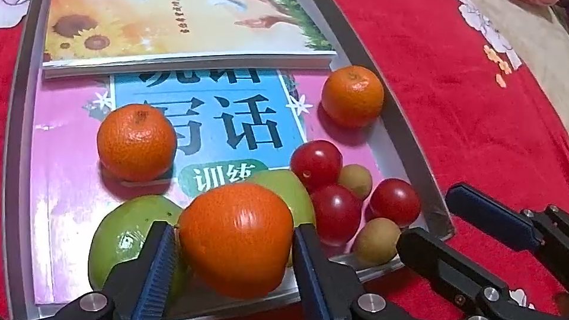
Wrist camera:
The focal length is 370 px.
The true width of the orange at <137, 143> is 0.038m.
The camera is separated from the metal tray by 0.228m.
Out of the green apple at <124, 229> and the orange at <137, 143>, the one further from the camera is the orange.
